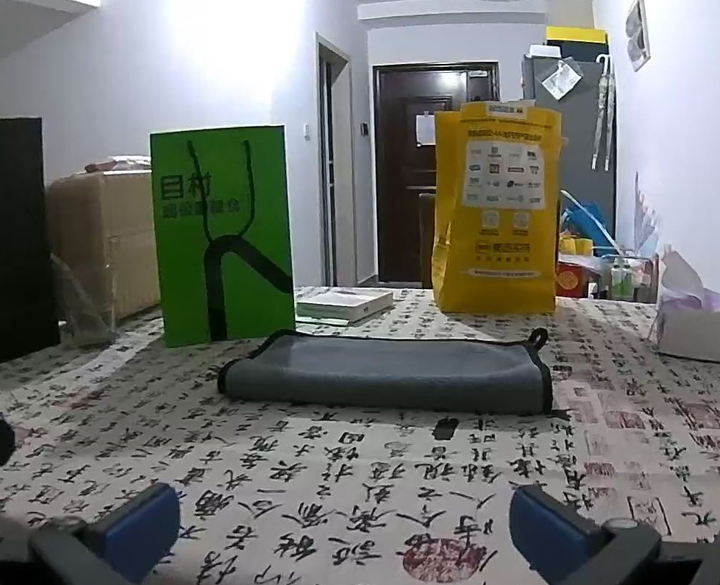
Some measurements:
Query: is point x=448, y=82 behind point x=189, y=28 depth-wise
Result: yes
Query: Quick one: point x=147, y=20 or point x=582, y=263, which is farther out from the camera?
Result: Point x=147, y=20 is further away.
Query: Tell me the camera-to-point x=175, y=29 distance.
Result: Its depth is about 3.11 meters.
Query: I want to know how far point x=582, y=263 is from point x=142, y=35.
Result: About 3.02 meters, straight-line.
